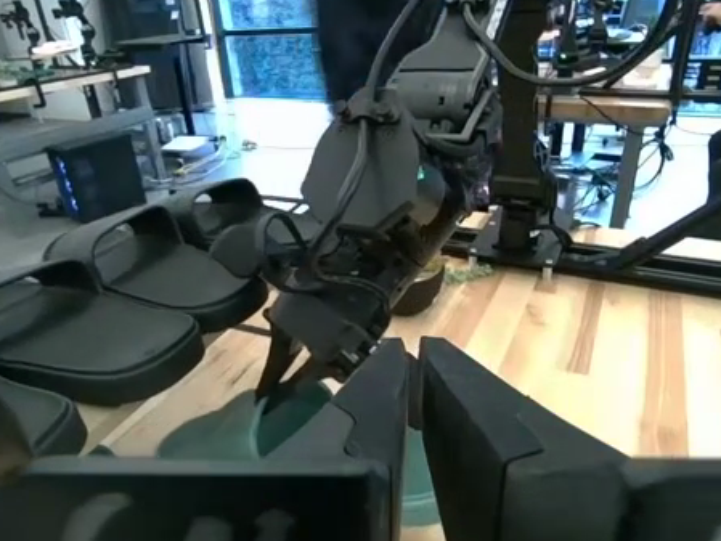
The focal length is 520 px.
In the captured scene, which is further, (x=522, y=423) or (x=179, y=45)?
(x=179, y=45)

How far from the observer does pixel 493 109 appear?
1.098 feet

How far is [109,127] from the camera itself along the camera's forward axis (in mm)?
3435

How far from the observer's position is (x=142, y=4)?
383.4cm

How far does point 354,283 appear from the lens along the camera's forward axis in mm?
304

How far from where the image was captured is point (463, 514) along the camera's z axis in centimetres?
7.5

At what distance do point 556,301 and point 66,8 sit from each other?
4.024 m

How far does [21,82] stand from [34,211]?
863mm

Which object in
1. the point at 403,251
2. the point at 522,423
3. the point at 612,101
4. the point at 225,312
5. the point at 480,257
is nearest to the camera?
the point at 522,423

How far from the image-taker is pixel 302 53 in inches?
197.67

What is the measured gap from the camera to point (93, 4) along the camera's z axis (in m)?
3.653

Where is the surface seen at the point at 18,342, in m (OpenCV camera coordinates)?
(-0.221, 0.047, 0.336)

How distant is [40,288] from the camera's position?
0.404m

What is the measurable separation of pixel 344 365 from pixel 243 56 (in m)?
5.474

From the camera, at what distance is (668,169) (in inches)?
116.72

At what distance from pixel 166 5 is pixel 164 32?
0.195 meters

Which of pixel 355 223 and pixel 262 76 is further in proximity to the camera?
pixel 262 76

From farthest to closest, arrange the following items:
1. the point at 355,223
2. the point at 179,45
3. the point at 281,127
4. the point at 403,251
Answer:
the point at 281,127, the point at 179,45, the point at 403,251, the point at 355,223

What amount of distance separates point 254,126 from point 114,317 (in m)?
4.935

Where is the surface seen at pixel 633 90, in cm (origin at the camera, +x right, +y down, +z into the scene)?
(95.1, -62.5, 178.4)

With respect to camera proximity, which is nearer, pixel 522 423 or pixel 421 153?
pixel 522 423

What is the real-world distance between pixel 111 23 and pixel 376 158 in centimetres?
428.4

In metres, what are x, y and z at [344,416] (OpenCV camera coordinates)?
(-0.002, 0.019, 0.069)
